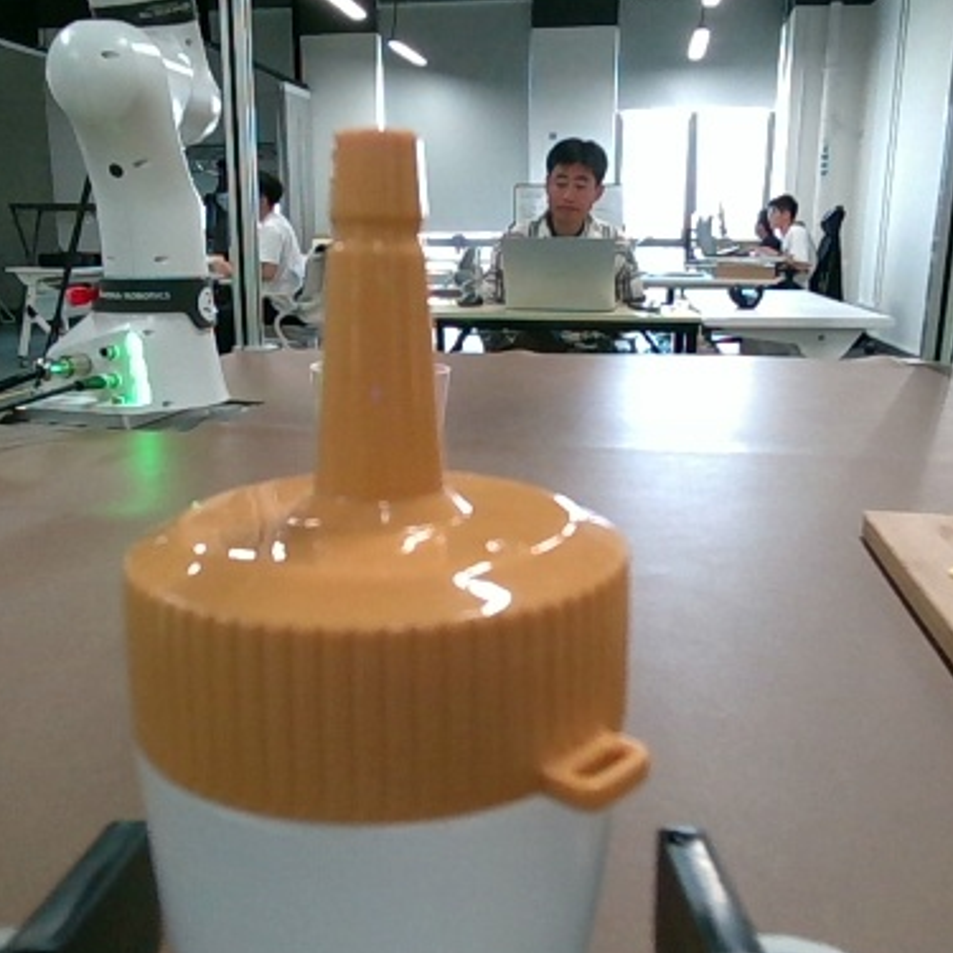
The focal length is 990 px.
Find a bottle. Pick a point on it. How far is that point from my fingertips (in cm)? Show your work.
Where the fingertips would meet: at (414, 858), depth ≈ 16.4 cm
Bottle: at (390, 761), depth ≈ 8.2 cm
Forward = object depth − fingertip depth = 8.2 − 16.4 = -8.2 cm
Right of the fingertips ≈ 0.3 cm
Down from the fingertips ≈ -3.8 cm
Straight-line distance = √(forward² + right² + down²) = √((-8.2)² + 0.3² + (-3.8)²) = 9.0 cm
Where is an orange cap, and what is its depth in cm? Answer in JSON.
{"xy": [367, 641], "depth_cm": 7.9}
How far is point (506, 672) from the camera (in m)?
0.084
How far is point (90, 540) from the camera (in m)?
0.629
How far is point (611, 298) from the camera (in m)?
2.723
